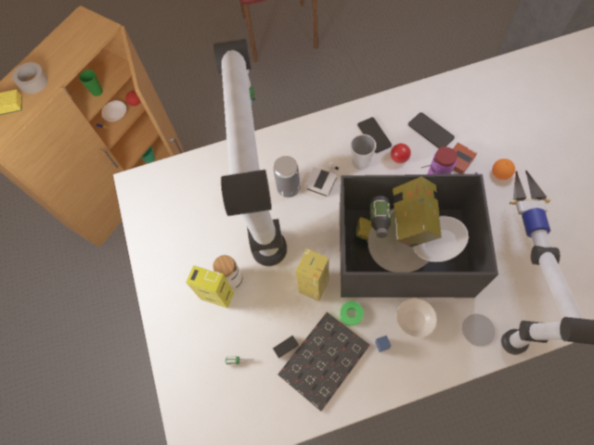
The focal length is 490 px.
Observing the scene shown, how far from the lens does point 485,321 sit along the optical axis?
56.16 inches

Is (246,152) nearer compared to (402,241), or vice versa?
(246,152)

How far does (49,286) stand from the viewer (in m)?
2.47

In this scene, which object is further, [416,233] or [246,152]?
[416,233]

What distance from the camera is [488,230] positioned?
1.31 metres

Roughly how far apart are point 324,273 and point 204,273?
33.0 centimetres

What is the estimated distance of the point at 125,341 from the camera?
2.33 meters

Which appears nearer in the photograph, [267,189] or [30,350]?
[267,189]

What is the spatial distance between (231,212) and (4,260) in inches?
81.62

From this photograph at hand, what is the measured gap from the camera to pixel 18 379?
7.502 ft

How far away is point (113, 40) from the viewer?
6.853ft

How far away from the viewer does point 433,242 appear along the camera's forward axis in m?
1.39

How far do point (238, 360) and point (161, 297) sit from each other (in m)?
0.32

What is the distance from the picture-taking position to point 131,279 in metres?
2.46

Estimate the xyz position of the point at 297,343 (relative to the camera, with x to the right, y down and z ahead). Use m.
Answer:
(0.001, 0.349, 1.408)

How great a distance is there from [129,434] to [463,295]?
160.0cm

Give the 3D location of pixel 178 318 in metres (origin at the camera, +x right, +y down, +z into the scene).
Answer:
(-0.359, 0.292, 1.485)
